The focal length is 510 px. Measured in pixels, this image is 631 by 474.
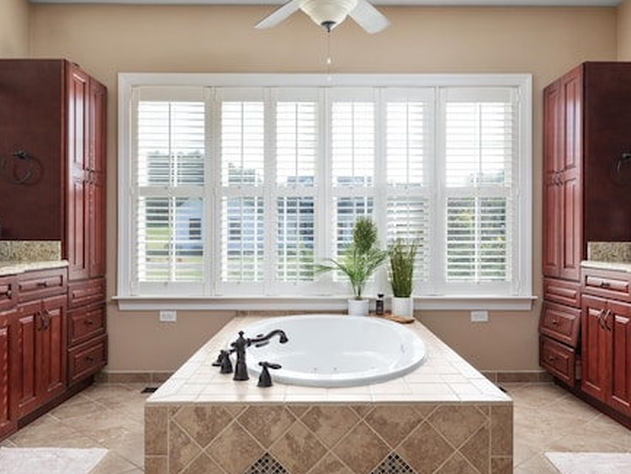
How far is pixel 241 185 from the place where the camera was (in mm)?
4038

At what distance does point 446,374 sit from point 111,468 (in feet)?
5.66

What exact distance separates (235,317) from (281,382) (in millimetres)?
1846

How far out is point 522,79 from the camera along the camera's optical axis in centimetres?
401

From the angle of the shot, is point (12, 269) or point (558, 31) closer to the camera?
point (12, 269)

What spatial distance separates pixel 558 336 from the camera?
3.73m

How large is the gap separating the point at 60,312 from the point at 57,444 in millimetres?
841

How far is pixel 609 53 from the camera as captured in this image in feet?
13.3

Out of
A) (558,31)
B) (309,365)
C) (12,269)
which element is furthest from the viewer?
(558,31)

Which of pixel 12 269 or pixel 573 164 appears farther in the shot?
pixel 573 164

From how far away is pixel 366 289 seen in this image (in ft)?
13.3

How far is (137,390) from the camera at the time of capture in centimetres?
385

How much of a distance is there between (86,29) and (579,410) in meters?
4.54

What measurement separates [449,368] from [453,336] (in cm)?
170

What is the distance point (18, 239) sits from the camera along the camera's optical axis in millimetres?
3448

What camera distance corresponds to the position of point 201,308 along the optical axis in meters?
4.02

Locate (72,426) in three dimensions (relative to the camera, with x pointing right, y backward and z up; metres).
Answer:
(-1.47, -3.14, -1.14)

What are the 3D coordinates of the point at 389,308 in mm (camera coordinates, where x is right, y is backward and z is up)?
(570, -3944, -545)

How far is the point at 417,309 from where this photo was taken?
4.03 m

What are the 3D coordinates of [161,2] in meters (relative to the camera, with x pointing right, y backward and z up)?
(-1.20, -3.97, 1.83)

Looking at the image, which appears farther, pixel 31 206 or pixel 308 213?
pixel 308 213

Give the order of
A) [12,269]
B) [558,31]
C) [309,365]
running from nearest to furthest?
[12,269]
[309,365]
[558,31]

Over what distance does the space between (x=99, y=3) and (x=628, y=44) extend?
411 centimetres
